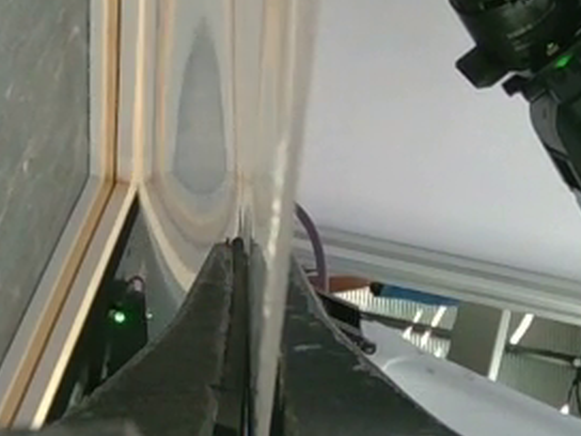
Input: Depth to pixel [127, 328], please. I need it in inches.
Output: approx. 21.2 inches
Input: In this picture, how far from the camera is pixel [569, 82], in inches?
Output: approx. 18.7 inches
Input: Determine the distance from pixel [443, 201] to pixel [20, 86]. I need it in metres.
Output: approx. 0.591 metres
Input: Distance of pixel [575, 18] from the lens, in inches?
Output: approx. 18.2 inches
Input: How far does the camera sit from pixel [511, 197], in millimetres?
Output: approx. 849 millimetres
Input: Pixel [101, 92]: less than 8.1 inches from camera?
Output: no
